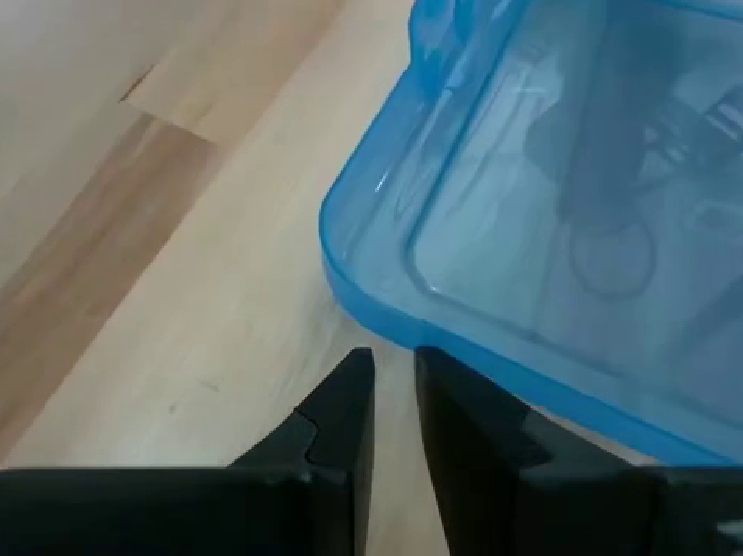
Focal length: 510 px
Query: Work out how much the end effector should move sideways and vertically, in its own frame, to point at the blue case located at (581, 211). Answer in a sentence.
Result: The sideways and vertical offset from the gripper's axis to the blue case located at (581, 211) is 61 mm to the right and 23 mm up.
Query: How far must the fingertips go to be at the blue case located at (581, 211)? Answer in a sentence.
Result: The straight-line distance between the gripper tips and the blue case is 87 mm.
